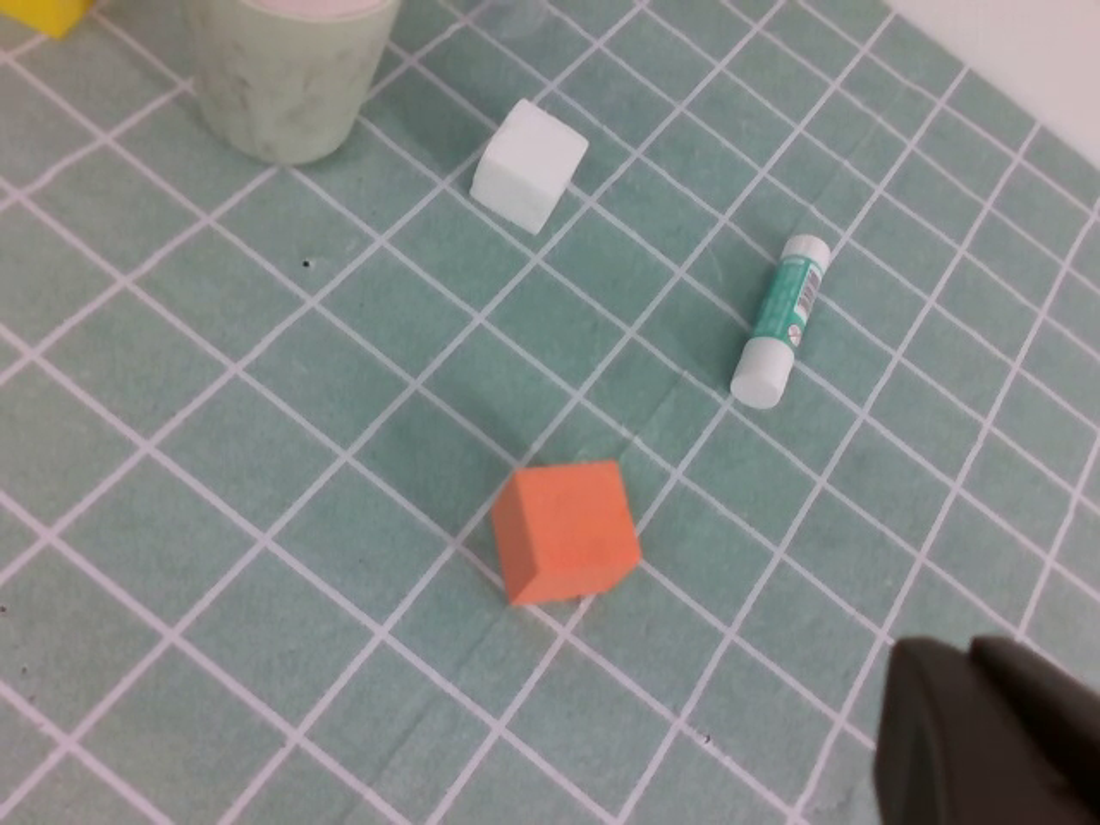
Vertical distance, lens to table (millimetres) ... 334
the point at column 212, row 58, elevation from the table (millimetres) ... 58
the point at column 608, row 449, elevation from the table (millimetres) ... 0
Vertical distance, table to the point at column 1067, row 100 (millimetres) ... 15
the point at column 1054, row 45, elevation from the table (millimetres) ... 34
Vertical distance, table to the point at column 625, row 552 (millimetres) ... 38
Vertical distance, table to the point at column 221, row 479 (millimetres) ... 0
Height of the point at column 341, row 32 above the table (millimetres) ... 85
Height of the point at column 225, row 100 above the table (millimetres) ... 38
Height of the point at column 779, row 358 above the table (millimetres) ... 21
